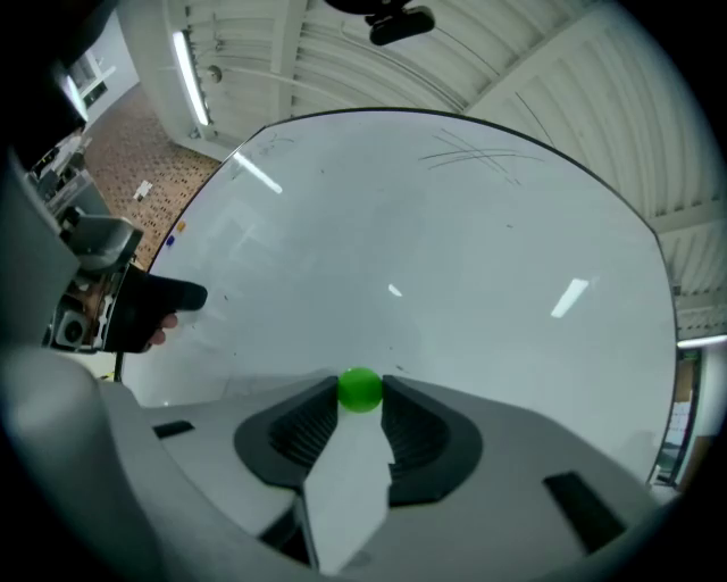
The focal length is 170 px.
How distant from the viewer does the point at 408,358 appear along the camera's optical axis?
4.63 inches

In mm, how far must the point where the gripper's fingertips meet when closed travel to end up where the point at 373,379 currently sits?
16

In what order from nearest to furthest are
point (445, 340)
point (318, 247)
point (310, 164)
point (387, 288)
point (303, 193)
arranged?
1. point (445, 340)
2. point (387, 288)
3. point (318, 247)
4. point (303, 193)
5. point (310, 164)

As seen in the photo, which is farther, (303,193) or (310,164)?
(310,164)

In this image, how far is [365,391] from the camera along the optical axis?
0.107 m

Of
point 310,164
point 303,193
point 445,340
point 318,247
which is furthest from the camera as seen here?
point 310,164

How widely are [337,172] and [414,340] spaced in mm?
220

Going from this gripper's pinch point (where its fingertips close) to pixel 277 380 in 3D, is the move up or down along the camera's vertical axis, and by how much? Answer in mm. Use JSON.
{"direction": "down", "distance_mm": 24}

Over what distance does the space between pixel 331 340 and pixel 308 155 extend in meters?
0.289

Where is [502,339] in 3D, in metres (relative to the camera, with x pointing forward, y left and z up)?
(0.108, -0.107, -0.038)

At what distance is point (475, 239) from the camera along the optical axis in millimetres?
138

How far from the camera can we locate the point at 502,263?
0.126m

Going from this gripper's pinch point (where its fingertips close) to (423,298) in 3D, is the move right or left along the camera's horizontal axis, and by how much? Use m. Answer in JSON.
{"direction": "right", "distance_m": 0.054}

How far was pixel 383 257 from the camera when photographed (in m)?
0.147

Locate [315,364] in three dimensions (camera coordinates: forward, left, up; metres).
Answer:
(0.127, 0.038, -0.059)

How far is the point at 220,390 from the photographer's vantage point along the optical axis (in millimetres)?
133

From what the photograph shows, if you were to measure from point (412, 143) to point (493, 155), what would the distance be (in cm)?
12.0

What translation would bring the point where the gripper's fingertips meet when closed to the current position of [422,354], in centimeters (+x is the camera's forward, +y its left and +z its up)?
(1.0, -5.0, 0.6)

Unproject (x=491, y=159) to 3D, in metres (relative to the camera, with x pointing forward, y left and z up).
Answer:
(0.171, -0.177, 0.180)

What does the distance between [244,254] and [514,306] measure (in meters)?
0.280

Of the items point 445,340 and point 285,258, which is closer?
point 445,340

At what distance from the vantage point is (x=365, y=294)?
139 millimetres

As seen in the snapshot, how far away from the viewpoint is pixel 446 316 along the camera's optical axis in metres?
0.122

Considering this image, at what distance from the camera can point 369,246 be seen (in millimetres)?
153

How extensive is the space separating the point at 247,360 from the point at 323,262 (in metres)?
0.119

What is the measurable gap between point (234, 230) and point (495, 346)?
0.324 meters

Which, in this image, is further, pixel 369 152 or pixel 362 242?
pixel 369 152
